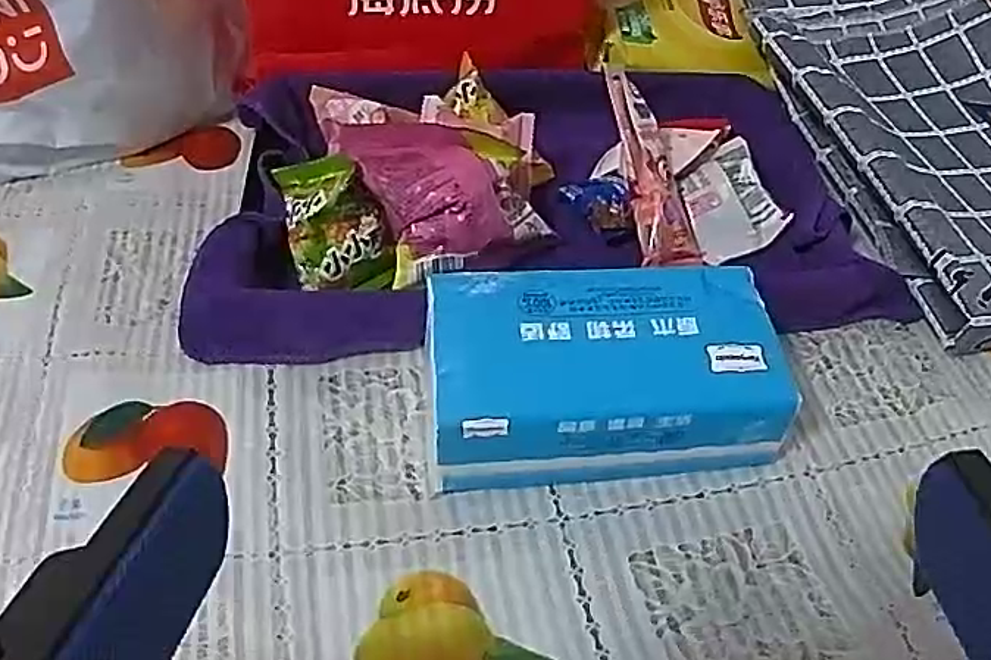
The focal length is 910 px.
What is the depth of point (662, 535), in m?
0.373
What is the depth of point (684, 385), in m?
0.368
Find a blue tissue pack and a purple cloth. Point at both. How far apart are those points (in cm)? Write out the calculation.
Blue tissue pack: at (557, 371), depth ≈ 36.6 cm
Purple cloth: at (247, 305), depth ≈ 41.0 cm
Offset across the image ≈ 15.0 cm
Depth offset = 41.0 - 36.6 = 4.4 cm
Total distance = √(offset across the image² + depth offset²) = √(15.0² + 4.4²) = 15.6 cm
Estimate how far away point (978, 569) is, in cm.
9.2
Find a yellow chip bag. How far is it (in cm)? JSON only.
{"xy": [672, 27], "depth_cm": 64.4}
